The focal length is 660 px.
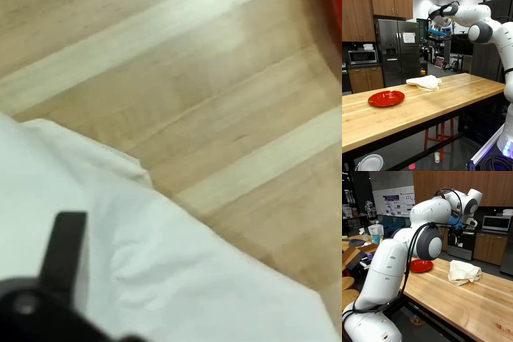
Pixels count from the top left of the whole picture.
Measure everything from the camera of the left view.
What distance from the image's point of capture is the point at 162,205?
0.435m

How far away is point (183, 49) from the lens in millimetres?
485

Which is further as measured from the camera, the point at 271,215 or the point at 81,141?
the point at 271,215

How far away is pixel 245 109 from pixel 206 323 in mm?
163

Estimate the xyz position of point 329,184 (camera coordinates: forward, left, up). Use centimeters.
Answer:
(54.1, -12.8, -1.1)

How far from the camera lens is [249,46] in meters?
0.502

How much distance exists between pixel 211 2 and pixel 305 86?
0.330 ft

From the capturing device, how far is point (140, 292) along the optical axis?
1.440 feet

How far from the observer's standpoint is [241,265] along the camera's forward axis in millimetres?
446

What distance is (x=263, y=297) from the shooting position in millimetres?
455

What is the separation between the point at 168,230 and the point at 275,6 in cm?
19.5

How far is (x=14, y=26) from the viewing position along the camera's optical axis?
443mm

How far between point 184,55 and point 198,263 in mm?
152

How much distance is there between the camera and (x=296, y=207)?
1.750 feet

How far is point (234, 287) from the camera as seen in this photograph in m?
0.452

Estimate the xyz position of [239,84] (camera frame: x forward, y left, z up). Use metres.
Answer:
(0.503, -0.051, 0.065)

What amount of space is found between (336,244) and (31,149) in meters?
0.280

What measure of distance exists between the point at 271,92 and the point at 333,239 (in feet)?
0.441

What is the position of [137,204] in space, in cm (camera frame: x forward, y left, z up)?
(42.7, 2.1, -2.1)
